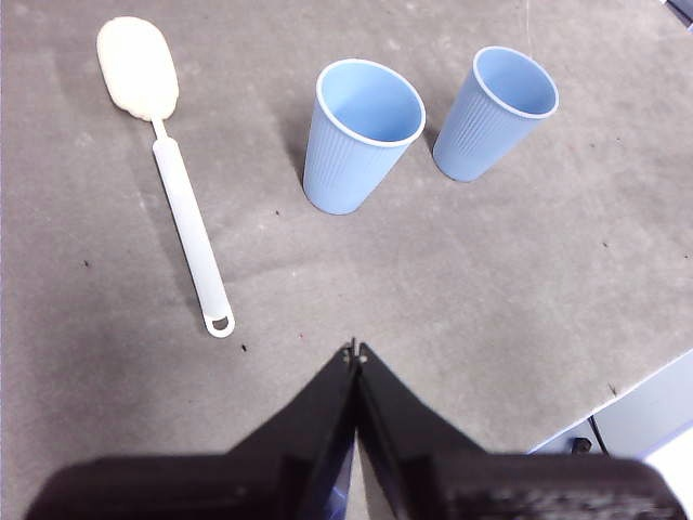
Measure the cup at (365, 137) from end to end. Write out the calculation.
True size ≈ 11.7 cm
Edges: (355, 209), (376, 63)
Size in the image = √((376 − 355)² + (209 − 63)²) = 148 px
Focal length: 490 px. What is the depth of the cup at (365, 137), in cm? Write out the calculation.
Depth = focal length × true size / size in the image = 490 × 11.7 / 148 = 38.7 cm
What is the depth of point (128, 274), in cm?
34.9
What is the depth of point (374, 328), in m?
0.389
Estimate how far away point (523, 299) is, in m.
0.451
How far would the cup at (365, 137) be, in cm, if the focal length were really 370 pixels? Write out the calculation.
Depth = focal length × true size / size in the image = 370 × 11.7 / 148 = 29.2 cm
